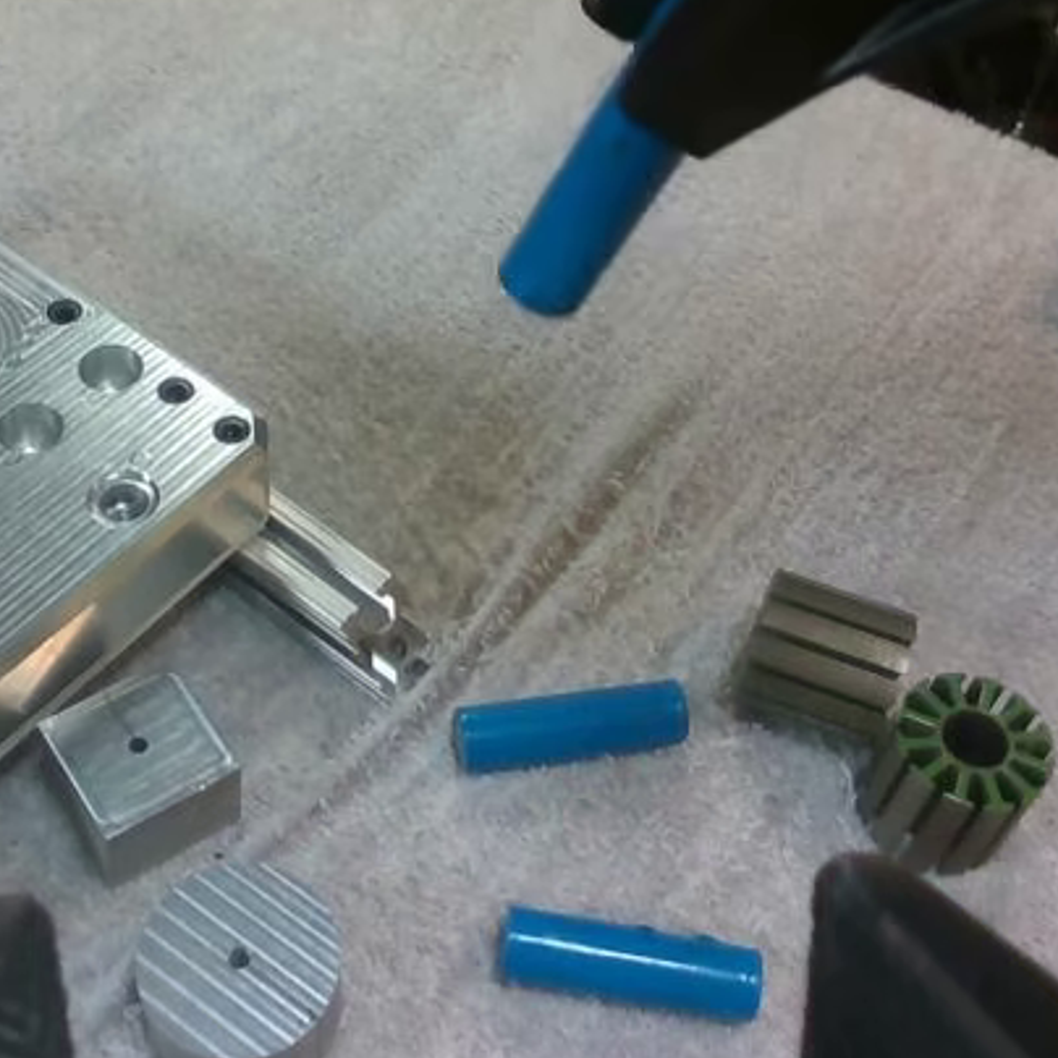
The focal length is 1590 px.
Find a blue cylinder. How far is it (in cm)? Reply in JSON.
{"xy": [648, 967], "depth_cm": 40.2}
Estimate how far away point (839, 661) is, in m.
0.437
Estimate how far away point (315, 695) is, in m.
0.461
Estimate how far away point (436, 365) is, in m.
0.543
